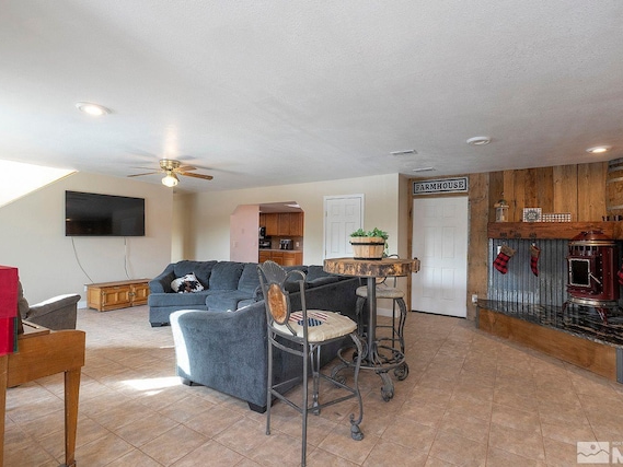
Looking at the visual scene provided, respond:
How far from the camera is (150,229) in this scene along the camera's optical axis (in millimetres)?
6343

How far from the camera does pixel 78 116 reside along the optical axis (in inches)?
109

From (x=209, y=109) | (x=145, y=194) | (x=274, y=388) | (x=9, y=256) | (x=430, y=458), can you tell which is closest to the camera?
(x=430, y=458)

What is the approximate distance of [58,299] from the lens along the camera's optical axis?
2.95m

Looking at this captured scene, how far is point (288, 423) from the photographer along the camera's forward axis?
6.80ft

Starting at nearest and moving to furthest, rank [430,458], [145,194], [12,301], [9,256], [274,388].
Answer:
[12,301]
[430,458]
[274,388]
[9,256]
[145,194]

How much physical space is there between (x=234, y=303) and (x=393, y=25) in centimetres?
359

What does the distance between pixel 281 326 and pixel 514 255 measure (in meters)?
4.02

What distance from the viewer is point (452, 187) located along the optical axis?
5040mm

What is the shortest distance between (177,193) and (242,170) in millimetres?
3527

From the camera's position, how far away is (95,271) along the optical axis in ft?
18.2

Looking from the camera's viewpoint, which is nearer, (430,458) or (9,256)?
(430,458)

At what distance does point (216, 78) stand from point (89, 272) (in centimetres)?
490

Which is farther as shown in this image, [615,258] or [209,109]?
[615,258]

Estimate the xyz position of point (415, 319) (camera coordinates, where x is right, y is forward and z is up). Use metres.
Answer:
(1.60, 4.88, -1.33)

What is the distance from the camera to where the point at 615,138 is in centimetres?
311

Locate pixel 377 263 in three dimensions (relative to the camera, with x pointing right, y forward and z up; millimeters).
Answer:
(440, 2127, -197)

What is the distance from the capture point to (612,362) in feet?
8.95

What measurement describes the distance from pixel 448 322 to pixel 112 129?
4.91 metres

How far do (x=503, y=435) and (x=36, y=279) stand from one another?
6108 mm

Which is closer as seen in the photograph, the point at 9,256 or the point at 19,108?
the point at 19,108

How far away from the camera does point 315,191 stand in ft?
19.3

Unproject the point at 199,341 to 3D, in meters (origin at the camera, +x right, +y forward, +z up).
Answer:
(-0.84, 2.43, -0.82)
